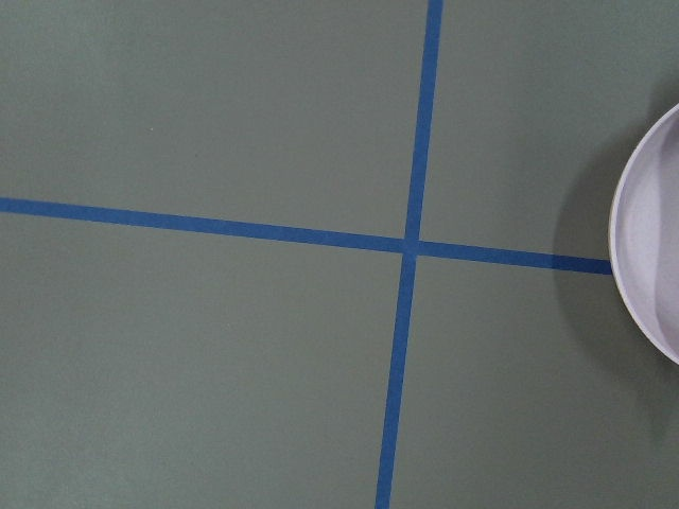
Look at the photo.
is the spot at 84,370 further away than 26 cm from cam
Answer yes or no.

yes

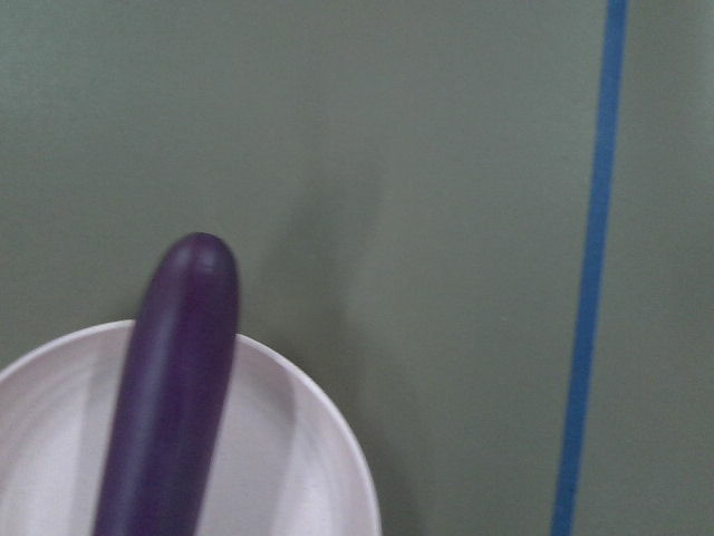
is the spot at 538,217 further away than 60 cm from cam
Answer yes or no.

no

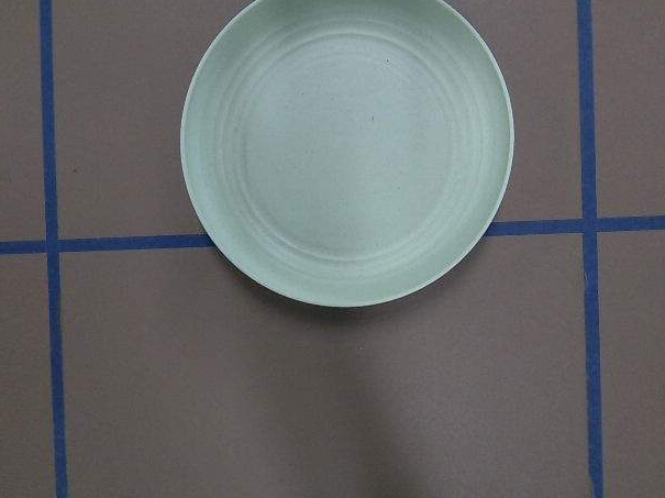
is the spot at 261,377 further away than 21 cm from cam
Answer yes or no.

yes

